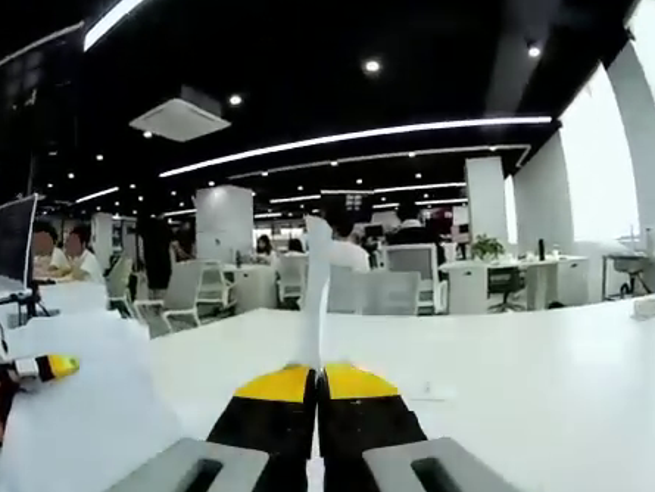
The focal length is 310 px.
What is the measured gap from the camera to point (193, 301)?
2.23 metres

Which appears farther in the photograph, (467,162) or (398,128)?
(467,162)

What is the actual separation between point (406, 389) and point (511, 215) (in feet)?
22.41

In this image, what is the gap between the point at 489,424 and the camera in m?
0.33

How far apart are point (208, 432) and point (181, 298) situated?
7.186ft

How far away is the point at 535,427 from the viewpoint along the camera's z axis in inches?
11.44

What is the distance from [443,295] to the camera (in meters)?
2.32

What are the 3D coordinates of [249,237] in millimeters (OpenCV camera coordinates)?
(-1300, -128, 5087)

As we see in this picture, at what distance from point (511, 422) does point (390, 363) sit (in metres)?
0.33

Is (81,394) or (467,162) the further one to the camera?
(467,162)

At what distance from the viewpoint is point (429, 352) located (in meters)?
0.67

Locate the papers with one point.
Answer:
[314,296]

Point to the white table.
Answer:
(551, 385)

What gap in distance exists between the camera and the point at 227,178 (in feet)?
16.83

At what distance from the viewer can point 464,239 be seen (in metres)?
5.50

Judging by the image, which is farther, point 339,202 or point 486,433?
point 339,202

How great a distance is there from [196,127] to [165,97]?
66.5 cm

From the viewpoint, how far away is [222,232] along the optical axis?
4.98 metres

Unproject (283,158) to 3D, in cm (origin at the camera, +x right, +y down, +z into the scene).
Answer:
(-73.7, -146.5, 503.7)
